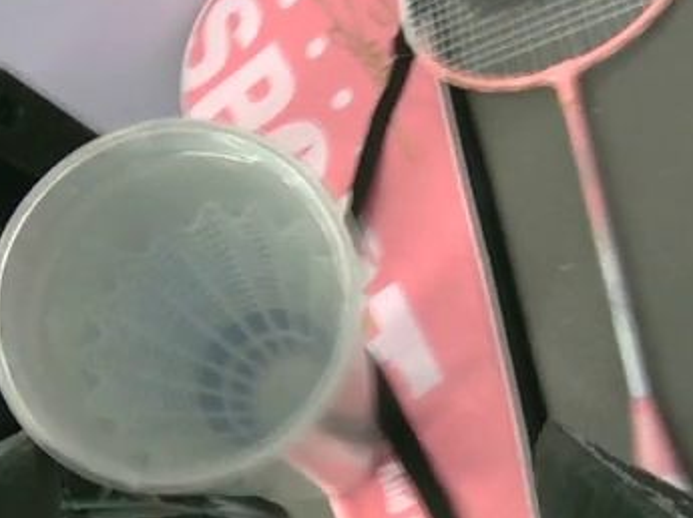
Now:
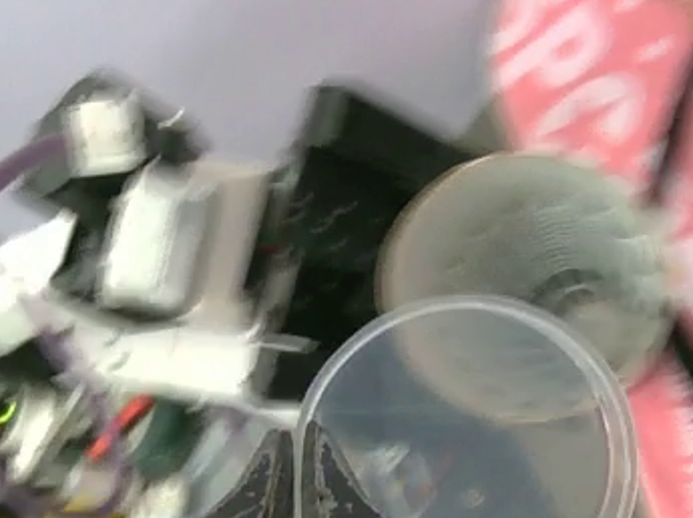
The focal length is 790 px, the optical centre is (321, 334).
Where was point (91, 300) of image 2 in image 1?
out of view
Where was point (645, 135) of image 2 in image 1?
[333, 184]
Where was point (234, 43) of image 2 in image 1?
out of view
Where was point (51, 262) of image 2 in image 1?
out of view
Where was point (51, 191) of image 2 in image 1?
out of view
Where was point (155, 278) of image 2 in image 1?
out of view
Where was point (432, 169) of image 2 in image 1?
moved
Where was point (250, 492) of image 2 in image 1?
on the gripper
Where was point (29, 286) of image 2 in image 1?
out of view
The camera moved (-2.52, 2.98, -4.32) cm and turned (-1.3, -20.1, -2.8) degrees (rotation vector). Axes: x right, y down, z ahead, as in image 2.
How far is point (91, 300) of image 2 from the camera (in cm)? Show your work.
Match in image 1: out of view, so can't triangulate
Estimated depth ≈ 41.5 cm
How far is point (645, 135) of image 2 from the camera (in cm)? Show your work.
Match in image 1: (333, 184)
Lens distortion: small
Corrected for the turn = (333, 184) rotated by (1.3, 20.1, 2.8) degrees = (633, 162)
Disparity in y = 162 - 135 = 27 px
Pixels from centre = 162 - 334 = -172 px
Depth = (focal length * move down - pixels from centre * move ahead) / disparity = (790 * 2.98 - (-172) * (-4.32)) / 27 = (2354.2 - 743.04) / 27 = 1611.16 / 27 = 59.7 cm
